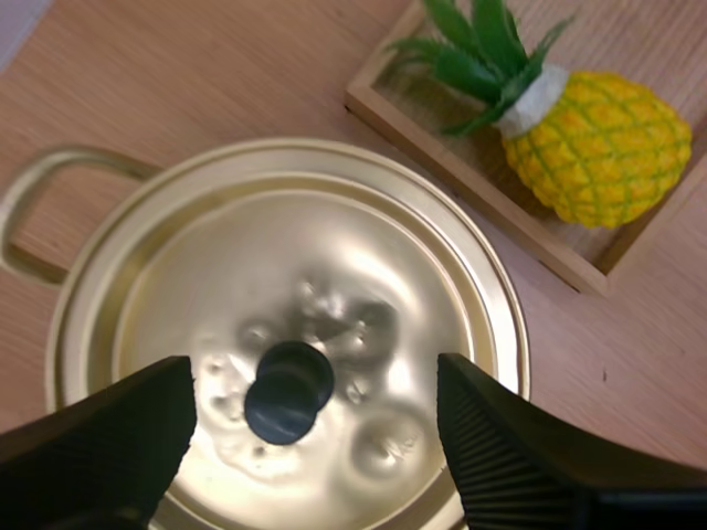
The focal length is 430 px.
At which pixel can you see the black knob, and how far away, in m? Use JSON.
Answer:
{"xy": [287, 392], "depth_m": 0.124}

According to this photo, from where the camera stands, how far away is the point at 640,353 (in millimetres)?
232

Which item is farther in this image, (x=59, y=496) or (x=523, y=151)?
(x=523, y=151)

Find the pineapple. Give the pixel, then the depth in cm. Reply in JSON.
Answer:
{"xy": [595, 144], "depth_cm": 16.0}

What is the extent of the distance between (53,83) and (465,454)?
25.1 centimetres

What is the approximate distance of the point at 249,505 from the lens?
0.16 m

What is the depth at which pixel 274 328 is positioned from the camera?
150 mm

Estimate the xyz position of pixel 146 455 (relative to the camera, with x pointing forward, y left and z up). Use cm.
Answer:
(9.4, 4.7, -4.2)

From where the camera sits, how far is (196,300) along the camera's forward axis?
15.3 centimetres

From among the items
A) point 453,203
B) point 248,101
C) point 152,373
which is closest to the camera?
point 152,373

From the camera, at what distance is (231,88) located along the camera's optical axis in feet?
0.71

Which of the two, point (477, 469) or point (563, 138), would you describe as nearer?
point (477, 469)

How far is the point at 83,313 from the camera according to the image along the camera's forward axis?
147mm

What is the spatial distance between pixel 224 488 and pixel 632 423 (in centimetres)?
21.5

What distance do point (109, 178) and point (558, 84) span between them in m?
0.21

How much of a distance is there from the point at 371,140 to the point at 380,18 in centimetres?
6.2

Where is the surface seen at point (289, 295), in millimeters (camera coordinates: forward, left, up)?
(151, 25, -11)

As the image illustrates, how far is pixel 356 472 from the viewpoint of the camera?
0.523 feet

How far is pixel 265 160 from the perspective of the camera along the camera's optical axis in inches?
5.79
